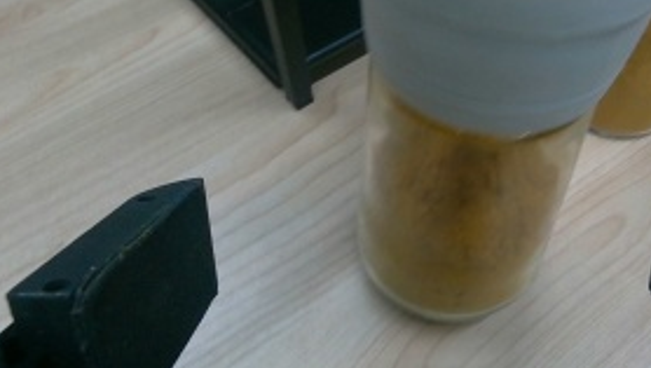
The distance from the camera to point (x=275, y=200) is 220 mm.
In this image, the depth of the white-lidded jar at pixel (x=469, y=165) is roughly 118 mm.
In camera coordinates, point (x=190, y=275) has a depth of 91 mm.
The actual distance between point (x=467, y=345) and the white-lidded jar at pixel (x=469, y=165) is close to 87 mm.
